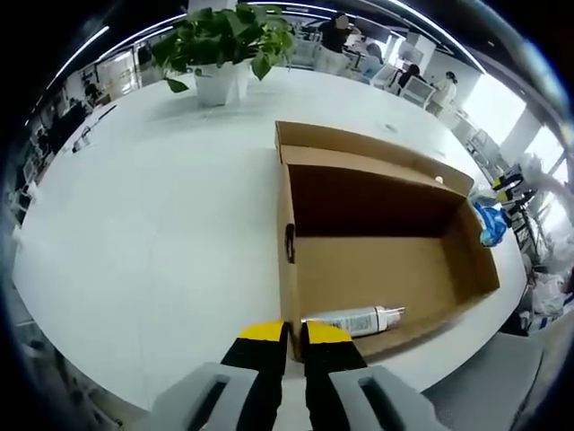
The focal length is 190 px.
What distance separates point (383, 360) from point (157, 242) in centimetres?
31.2

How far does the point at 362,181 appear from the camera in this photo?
0.17 metres

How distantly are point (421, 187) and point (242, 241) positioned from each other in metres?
0.22

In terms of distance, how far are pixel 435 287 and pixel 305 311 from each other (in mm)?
203

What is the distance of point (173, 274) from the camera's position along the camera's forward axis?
0.18 meters

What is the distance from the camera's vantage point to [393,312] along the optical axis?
0.566ft

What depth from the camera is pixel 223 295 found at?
18.2 centimetres

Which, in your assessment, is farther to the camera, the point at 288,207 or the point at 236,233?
the point at 236,233

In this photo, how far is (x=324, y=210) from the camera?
0.661ft

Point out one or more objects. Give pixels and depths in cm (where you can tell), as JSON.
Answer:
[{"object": "brown cardboard shoe box", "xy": [386, 268], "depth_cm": 22.1}, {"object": "potted plant", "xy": [224, 45]}, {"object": "white bottle", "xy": [354, 320], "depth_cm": 16.0}, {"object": "blue pack", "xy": [489, 223]}]

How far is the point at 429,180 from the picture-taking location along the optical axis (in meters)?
0.27

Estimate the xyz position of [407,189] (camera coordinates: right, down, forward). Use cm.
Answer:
(12.8, -5.2, 18.4)

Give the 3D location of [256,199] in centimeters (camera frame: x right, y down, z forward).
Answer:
(-5.2, -4.6, 24.6)

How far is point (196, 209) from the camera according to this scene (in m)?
0.23

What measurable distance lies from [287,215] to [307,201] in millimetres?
64

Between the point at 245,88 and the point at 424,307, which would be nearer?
the point at 424,307

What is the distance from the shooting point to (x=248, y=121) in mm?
342
